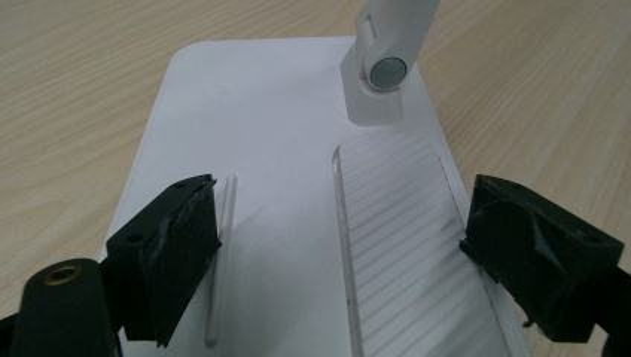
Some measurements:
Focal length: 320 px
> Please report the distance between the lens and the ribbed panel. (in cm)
12 centimeters
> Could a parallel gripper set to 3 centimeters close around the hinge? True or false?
true
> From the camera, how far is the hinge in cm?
13 centimeters
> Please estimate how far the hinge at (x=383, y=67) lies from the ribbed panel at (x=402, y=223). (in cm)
6 centimeters
